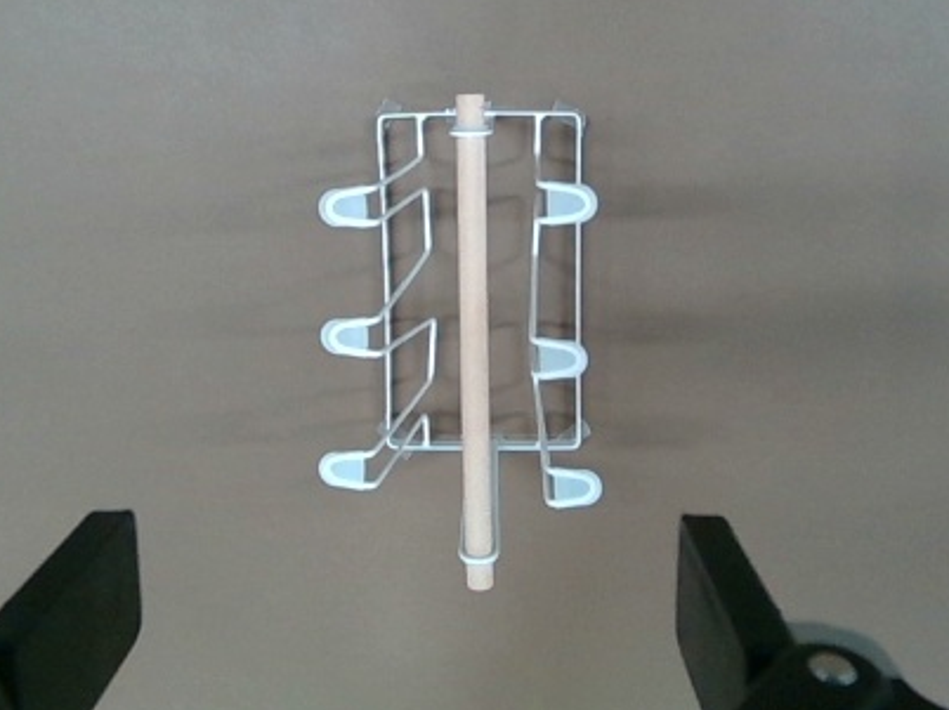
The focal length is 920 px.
Q1. Does the ray from the fingers go within 40 millimeters of the wooden rod?
A1. no

Q2. Along the approach direction, how far is the wooden rod past the fingertips? A rough figure will do.
A2. Close to 272 millimeters.

